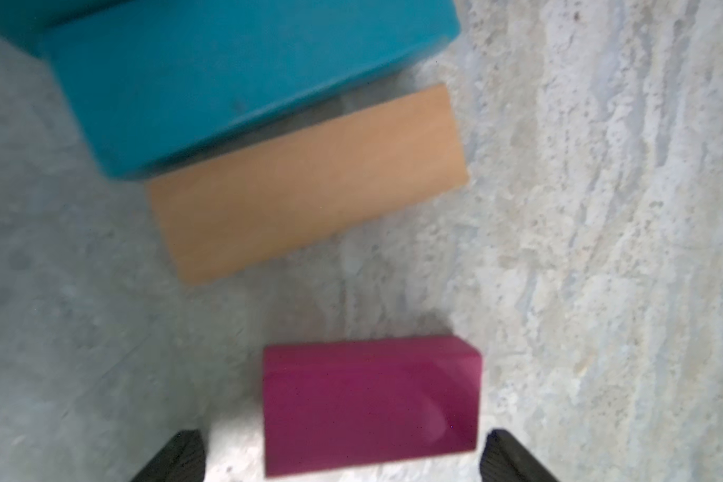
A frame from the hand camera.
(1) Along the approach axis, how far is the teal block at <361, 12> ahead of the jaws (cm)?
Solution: approx. 3.1 centimetres
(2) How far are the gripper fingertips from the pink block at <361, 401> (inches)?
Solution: approx. 0.6 inches
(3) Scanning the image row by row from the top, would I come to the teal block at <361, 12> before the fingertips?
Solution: yes
